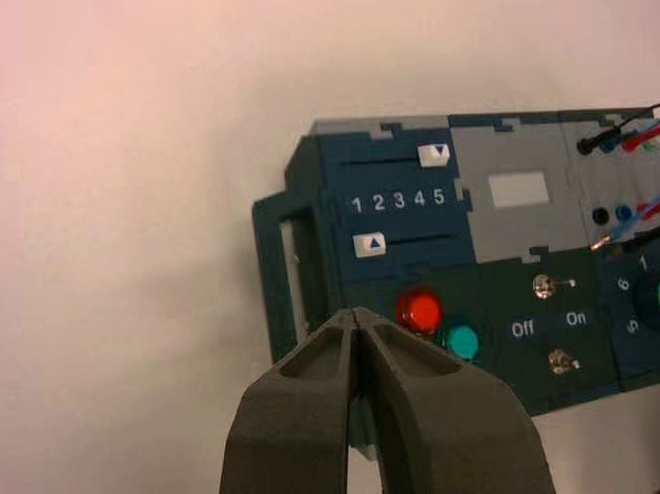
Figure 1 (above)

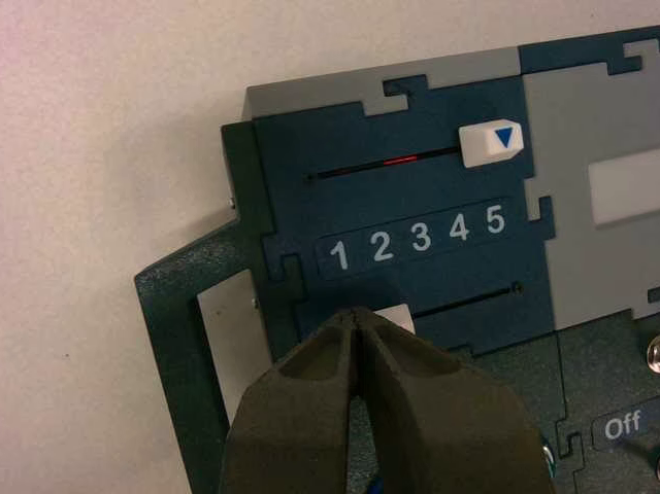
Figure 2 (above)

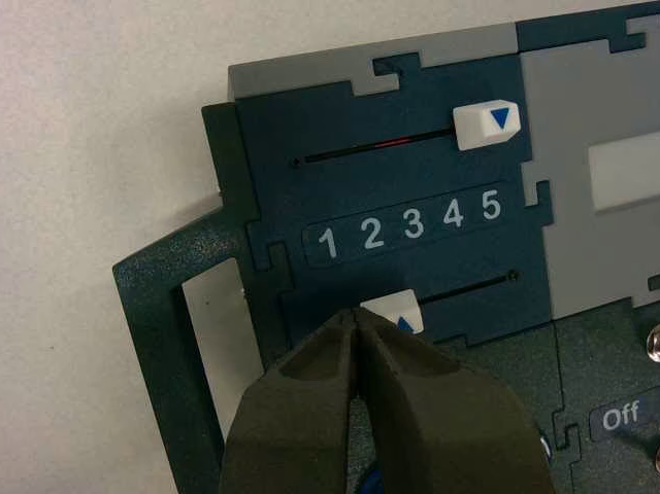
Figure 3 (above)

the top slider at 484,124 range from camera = 0.138 m
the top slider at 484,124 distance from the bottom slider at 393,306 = 0.064 m
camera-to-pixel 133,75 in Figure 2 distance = 0.211 m
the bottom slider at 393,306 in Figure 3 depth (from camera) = 0.148 m
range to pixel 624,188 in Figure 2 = 0.177 m
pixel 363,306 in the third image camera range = 0.148 m
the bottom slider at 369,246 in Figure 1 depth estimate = 0.285 m
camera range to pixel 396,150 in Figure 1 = 0.305 m
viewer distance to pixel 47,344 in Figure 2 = 0.212 m
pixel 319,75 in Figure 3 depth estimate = 0.139 m
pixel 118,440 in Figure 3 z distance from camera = 0.220 m
